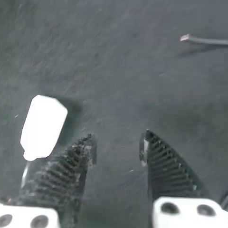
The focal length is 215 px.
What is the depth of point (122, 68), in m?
0.198
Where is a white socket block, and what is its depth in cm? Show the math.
Position in the image: (43, 125)
Opposite edges: (24, 123), (58, 135)
Size in the image = √((58 - 24)² + (135 - 123)²) = 36 px
Actual size ≈ 3.4 cm
Distance from the camera = focal length × actual size / size in the image = 215 × 3.4 / 36 = 20.3 cm
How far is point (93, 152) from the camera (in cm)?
12.5
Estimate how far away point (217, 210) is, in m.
0.075
